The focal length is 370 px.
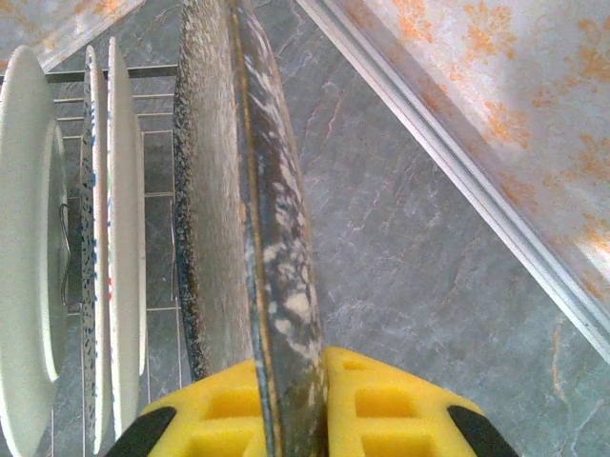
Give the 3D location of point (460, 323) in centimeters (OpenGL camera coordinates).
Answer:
(15.4, -9.9, -37.7)

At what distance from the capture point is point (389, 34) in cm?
41.6

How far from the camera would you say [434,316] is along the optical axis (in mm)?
377

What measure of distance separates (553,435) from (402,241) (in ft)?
0.801

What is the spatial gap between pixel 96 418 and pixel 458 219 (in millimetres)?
347

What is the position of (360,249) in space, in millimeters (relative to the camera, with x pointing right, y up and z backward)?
(53, -25, -382)

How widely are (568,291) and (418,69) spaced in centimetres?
28.9

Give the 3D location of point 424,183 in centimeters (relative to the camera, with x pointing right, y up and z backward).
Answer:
(12.1, 4.4, -38.9)

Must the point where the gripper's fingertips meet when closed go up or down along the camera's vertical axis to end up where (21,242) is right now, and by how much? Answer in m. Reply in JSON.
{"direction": "up", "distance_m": 0.028}

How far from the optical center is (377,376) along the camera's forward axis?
0.074m

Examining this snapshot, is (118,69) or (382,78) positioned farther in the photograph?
(382,78)

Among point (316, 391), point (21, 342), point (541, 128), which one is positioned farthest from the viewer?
point (541, 128)

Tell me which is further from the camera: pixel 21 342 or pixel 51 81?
pixel 51 81

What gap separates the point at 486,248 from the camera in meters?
0.384

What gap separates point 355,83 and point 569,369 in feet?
1.212

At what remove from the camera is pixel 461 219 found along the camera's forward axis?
38.6 centimetres

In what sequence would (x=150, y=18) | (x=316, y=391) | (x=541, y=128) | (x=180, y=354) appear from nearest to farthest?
(x=316, y=391) < (x=541, y=128) < (x=180, y=354) < (x=150, y=18)

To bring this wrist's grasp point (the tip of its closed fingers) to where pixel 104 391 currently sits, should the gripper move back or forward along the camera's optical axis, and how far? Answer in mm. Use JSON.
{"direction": "forward", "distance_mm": 62}

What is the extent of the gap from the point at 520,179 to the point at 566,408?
0.782 ft

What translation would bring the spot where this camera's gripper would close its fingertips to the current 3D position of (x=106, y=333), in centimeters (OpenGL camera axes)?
(-8.1, -0.8, -5.3)

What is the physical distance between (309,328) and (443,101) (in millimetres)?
419

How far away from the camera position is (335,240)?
1.253 feet

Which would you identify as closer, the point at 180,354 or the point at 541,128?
the point at 541,128

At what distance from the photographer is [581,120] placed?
0.950 feet

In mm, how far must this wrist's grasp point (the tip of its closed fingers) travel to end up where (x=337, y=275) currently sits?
287

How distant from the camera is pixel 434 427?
0.188 ft

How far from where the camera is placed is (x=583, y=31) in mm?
243
